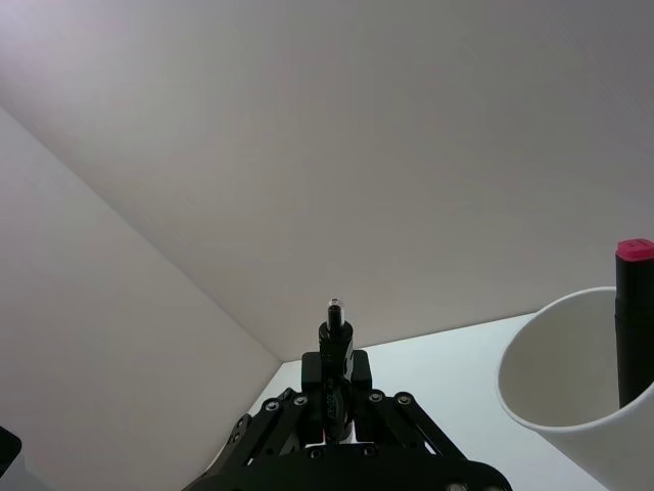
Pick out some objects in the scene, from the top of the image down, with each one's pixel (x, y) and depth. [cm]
black marker: [635, 258]; 16.8 cm
white cup: [557, 378]; 23.1 cm

